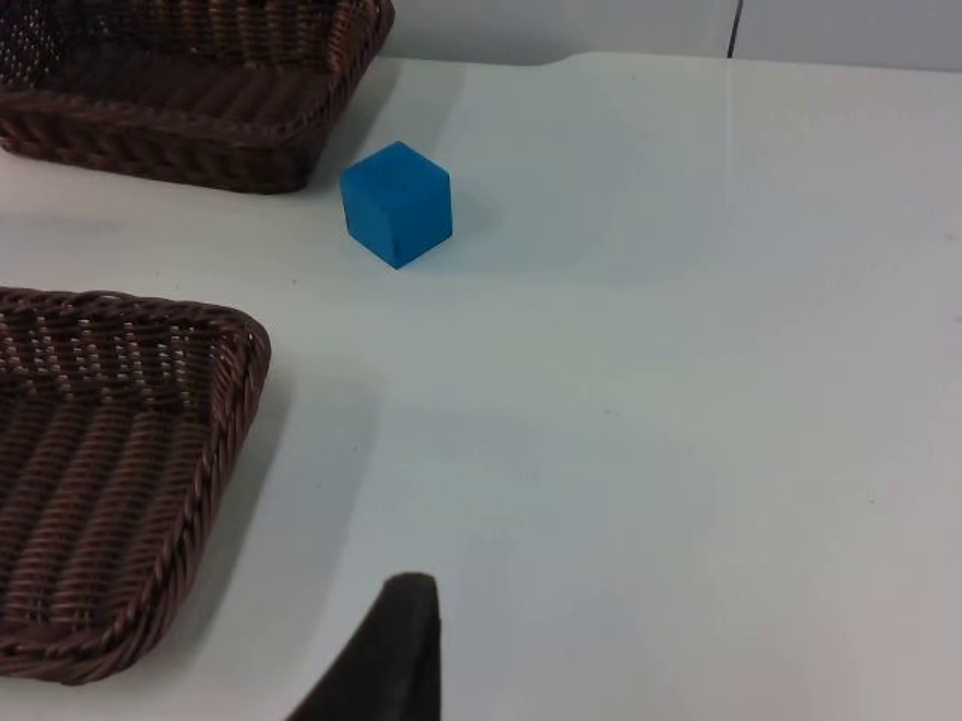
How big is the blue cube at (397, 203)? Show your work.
Actual size ≈ 6.7 cm
Endpoints: (371, 154), (424, 251)
Apparent size = √((424 − 371)² + (251 − 154)²) = 111 px
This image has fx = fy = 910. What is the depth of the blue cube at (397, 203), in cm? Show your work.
Depth = focal length × actual size ÷ apparent size = 910 × 6.7 ÷ 111 = 54.9 cm
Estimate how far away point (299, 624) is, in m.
0.417
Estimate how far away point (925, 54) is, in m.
0.705
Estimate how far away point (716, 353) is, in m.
0.522
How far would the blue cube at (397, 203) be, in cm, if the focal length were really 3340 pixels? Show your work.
Depth = focal length × actual size ÷ apparent size = 3340 × 6.7 ÷ 111 = 201.6 cm
